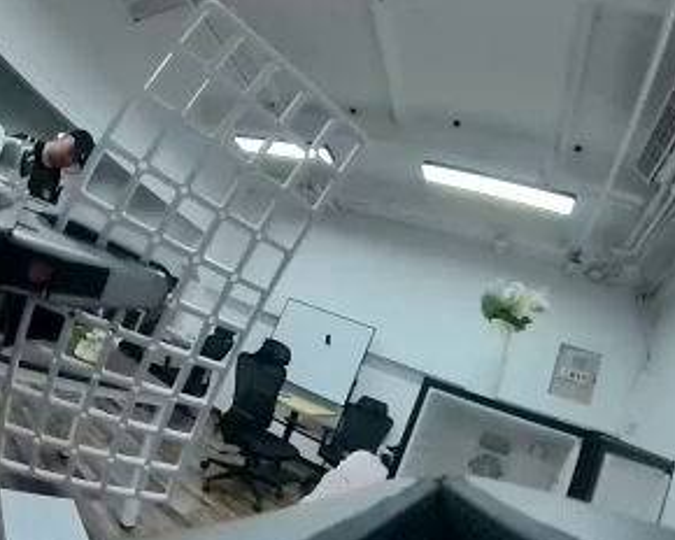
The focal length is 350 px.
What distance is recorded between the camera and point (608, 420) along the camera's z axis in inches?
98.10

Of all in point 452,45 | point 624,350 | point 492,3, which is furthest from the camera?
point 624,350

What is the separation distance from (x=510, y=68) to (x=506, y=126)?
1.827 feet

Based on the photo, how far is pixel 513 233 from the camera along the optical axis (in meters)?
3.389

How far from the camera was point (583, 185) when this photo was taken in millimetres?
2389

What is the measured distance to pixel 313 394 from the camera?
149.04 inches

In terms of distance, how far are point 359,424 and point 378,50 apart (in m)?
3.450

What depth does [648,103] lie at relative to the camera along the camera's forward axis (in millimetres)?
1652

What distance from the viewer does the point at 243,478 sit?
2.605 metres

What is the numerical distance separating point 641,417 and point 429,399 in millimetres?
3043

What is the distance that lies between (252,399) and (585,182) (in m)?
3.271

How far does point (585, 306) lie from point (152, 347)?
3.938 meters

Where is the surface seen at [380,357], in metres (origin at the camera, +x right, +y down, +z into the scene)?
(0.446, 0.953, 3.767)

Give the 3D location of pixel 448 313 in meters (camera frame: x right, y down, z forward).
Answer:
(1.177, 0.466, 3.640)

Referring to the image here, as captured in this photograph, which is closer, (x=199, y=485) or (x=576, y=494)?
(x=576, y=494)

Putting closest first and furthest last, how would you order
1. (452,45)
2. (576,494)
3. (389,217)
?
1. (576,494)
2. (452,45)
3. (389,217)

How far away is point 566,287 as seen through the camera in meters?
3.240

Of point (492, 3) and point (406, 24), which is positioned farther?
point (406, 24)

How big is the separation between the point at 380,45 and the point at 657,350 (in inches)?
147.75

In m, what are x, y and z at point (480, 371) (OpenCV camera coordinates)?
(1.411, 1.035, 3.245)

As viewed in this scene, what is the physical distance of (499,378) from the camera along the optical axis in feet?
2.838

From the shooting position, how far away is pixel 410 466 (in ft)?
2.450
